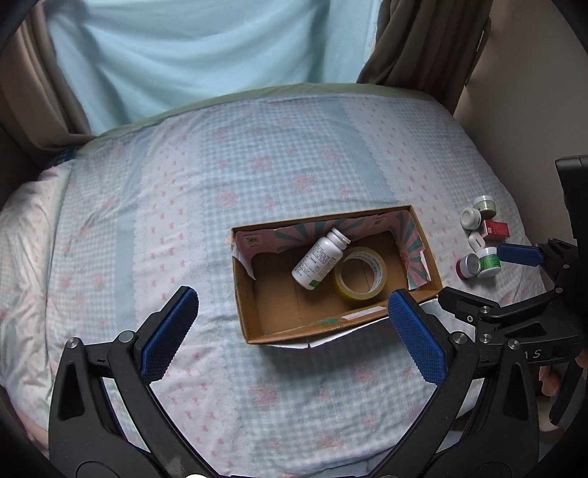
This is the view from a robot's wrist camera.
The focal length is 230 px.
> Estimate, in the real 3D scene, the distance from the pale blue sheet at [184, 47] to the white pill bottle at [319, 262]. Answer in mm. Answer in a sentence.
The distance separating the pale blue sheet and the white pill bottle is roughly 888 mm.
> The white pill bottle and the pale blue sheet: which of them is farther from the lens? Answer in a sentence.
Depth comparison of the white pill bottle and the pale blue sheet: the farther is the pale blue sheet.
> Quick question, how long is the white pill bottle (mm)? Answer in a sentence.
At full length, the white pill bottle measures close to 106 mm.
> How much is the width of the white pill bottle (mm)? Answer in a sentence.
The span of the white pill bottle from edge to edge is 48 mm.
